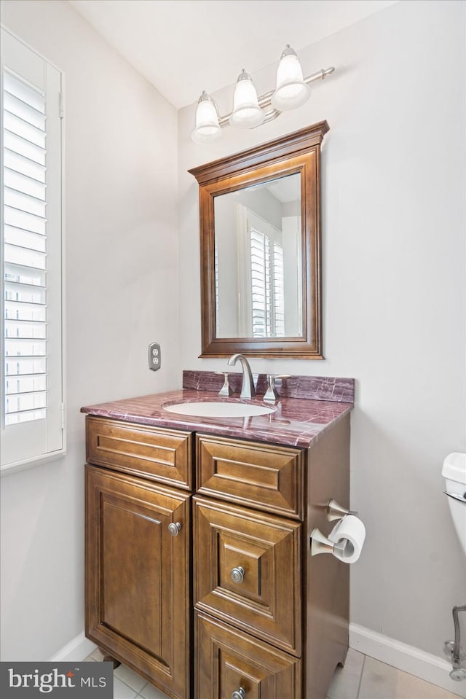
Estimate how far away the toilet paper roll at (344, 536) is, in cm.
88.5
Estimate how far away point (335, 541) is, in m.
0.878
